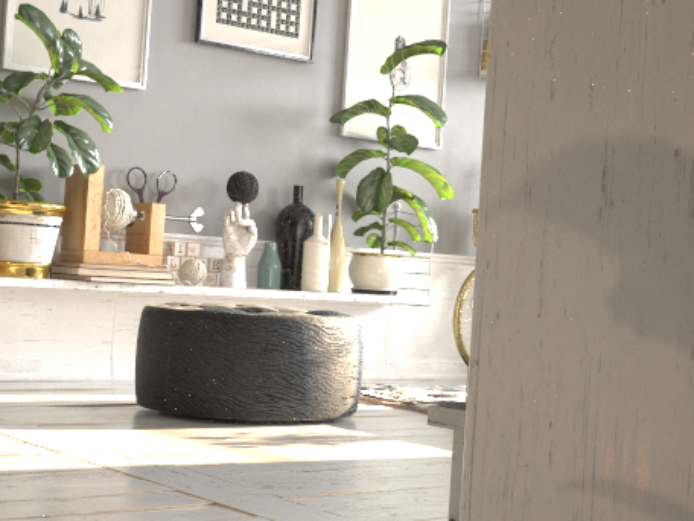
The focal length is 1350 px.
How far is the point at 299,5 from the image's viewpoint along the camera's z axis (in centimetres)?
593

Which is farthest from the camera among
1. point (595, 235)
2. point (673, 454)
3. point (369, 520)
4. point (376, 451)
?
point (376, 451)

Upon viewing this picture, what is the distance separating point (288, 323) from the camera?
414 cm

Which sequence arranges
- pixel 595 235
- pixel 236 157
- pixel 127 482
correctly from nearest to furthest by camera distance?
1. pixel 595 235
2. pixel 127 482
3. pixel 236 157

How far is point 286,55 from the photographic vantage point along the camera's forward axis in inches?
232

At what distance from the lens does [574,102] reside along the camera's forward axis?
3.86 feet

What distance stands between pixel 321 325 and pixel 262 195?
1762mm

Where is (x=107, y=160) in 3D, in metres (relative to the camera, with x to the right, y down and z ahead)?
(-0.94, -0.40, 5.45)

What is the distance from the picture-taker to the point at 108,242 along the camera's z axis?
17.9 ft

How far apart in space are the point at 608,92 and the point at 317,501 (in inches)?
71.8

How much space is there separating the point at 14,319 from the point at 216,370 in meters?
1.42

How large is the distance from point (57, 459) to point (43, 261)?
1859mm

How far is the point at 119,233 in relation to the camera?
5.46 meters

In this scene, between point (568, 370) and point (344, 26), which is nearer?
point (568, 370)

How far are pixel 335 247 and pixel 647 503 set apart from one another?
474cm

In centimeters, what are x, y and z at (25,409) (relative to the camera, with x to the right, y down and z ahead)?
(-99, 46, 428)

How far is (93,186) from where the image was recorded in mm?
5131

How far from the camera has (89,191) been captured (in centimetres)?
512

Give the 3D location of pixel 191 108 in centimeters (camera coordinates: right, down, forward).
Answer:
(-64, -63, 566)

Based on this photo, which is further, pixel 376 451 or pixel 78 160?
pixel 78 160

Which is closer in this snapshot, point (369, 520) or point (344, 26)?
point (369, 520)

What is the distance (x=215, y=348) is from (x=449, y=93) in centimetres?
273

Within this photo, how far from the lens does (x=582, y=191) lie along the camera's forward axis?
1165 millimetres
